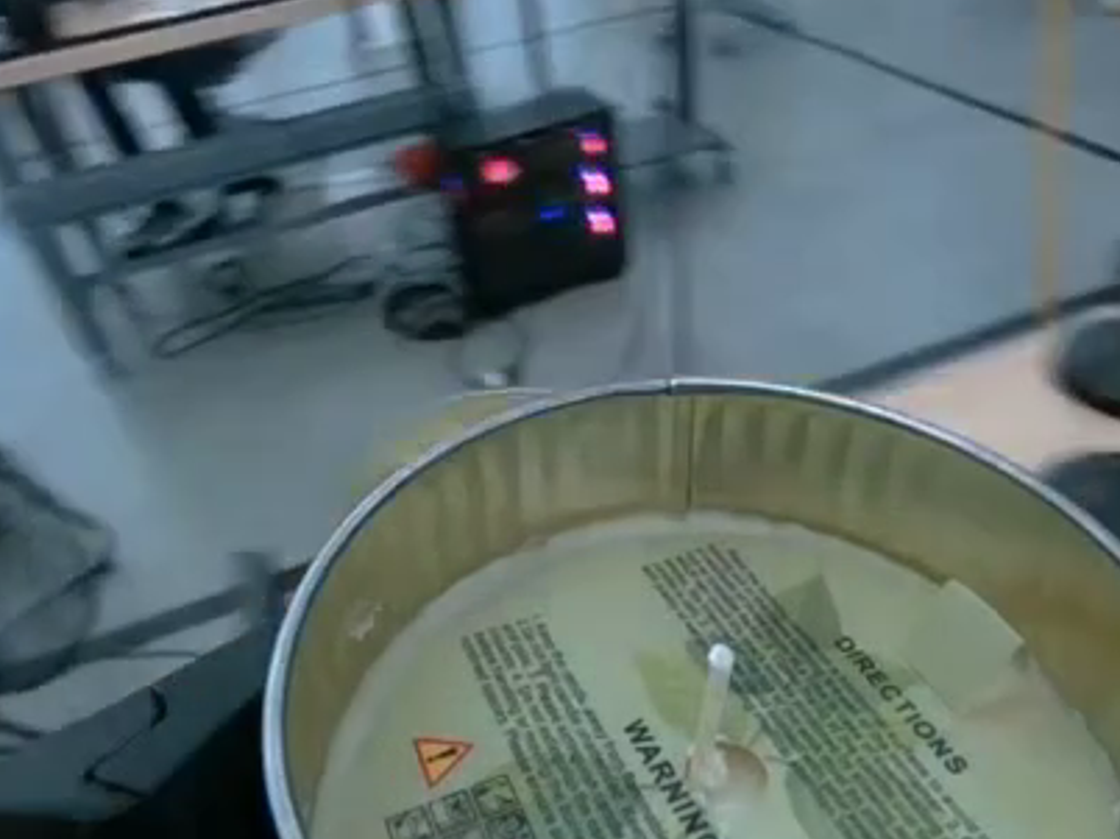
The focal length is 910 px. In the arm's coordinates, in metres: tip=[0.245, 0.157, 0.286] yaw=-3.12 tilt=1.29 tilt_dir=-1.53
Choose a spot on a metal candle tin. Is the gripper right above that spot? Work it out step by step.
Metal candle tin: at (764, 681)
Where the gripper would land: (686, 597)
Offset right in the image: about 0.008 m
Offset up in the image: about -0.012 m
Image right, in the arm's axes = (cos(yaw), sin(yaw)) = (cos(-3.12), sin(-3.12)) = (-1.000, -0.022)
Image up, in the arm's axes = (-sin(yaw), cos(yaw)) = (0.022, -1.000)
Move = offset right * image right + offset up * image up = 0.008 * (-1.000, -0.022) + (-0.012) * (0.022, -1.000) = (-0.008, 0.012) m
Target = tip + move = (0.245, 0.157) + (-0.008, 0.012) = (0.237, 0.169) m
Length of the move = sqrt((-0.008)^2 + 0.012^2) = 0.014 m
Lined up (within 0.02 m)? 0.014 < 0.02, so yes
